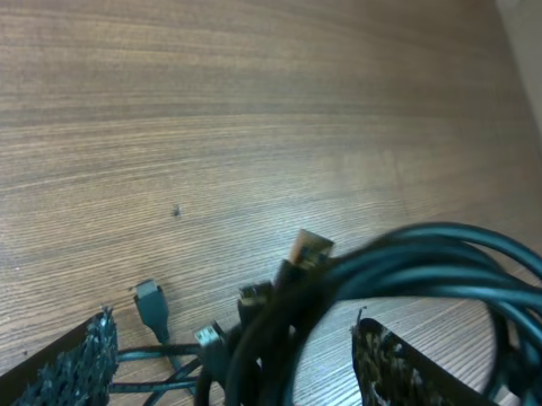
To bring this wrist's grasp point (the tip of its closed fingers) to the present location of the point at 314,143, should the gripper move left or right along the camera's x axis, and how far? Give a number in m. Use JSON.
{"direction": "right", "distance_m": 0.057}

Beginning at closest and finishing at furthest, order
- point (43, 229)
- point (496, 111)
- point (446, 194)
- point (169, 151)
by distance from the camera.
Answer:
point (43, 229) < point (169, 151) < point (446, 194) < point (496, 111)

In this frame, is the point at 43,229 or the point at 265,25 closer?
the point at 43,229

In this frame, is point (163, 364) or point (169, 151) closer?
point (163, 364)

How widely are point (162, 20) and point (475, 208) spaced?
0.509 m

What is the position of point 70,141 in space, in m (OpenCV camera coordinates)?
(-0.157, -0.048, 0.274)

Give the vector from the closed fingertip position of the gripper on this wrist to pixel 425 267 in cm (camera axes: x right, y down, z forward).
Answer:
(5.5, -1.4, 2.0)

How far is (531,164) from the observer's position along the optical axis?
718mm

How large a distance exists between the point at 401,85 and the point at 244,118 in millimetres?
284

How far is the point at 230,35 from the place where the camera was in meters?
0.385

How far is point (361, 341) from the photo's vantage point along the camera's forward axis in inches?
3.72

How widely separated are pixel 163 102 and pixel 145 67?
0.036 m

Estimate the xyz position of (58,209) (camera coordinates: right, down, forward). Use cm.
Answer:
(-15.9, 0.5, 26.0)

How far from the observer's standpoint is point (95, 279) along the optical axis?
10.38 inches

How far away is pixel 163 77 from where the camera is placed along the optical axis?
0.331 m

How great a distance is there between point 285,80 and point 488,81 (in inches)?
18.70

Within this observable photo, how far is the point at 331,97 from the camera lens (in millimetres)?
451

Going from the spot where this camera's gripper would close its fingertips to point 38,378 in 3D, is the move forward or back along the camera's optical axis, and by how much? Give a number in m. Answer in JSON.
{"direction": "back", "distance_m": 0.037}

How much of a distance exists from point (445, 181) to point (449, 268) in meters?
0.480

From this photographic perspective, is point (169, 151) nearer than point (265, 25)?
Yes

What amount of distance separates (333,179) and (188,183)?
0.177m

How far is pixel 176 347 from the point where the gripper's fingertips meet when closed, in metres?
0.218

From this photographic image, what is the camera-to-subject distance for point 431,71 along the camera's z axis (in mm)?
593

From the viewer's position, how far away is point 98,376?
80 millimetres

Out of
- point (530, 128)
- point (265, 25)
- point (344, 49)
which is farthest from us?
point (530, 128)

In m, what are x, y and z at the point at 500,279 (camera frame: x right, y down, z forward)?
(0.068, 0.023, 0.114)

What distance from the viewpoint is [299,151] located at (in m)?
0.405
